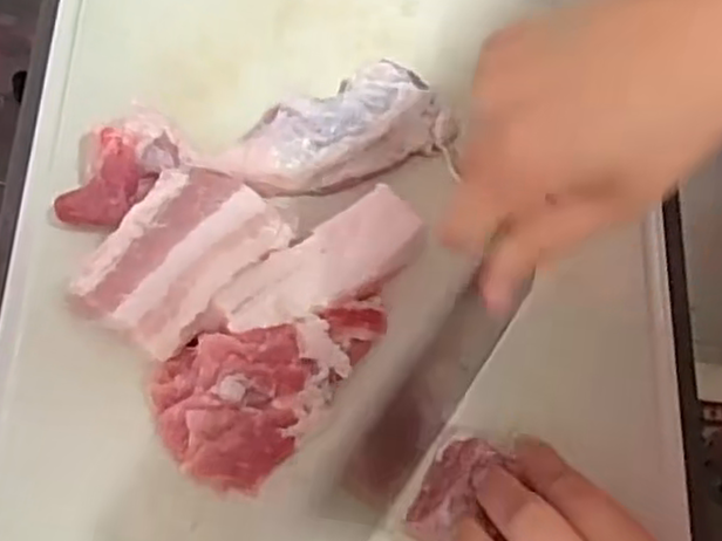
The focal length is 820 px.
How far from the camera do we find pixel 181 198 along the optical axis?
1.079ft

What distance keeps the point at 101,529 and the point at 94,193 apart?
0.14m

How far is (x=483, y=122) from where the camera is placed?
0.830ft

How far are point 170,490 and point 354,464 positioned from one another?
0.07 meters

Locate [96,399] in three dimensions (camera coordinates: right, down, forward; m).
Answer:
(-0.109, 0.053, 0.336)

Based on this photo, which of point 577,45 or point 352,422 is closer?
point 577,45

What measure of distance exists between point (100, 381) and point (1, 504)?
0.198 feet

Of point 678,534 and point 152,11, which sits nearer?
point 678,534

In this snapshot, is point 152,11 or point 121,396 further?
point 152,11

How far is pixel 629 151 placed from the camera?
0.801 feet

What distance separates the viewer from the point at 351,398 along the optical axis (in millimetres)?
338

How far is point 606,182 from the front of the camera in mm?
247

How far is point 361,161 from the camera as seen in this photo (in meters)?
0.36

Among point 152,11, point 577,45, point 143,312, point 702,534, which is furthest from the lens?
point 702,534

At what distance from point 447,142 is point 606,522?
0.18 m

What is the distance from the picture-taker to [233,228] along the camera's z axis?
1.070ft

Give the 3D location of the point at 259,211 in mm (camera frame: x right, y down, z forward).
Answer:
(-41, -24, 332)

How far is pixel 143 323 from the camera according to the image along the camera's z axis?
313 mm

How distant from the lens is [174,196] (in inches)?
12.96

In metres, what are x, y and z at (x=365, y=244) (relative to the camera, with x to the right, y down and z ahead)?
(0.002, -0.011, 0.331)

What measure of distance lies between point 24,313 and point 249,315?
0.10 m

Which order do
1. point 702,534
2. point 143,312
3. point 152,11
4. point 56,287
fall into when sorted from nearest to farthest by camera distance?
1. point 143,312
2. point 56,287
3. point 152,11
4. point 702,534

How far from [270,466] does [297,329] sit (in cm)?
5.6
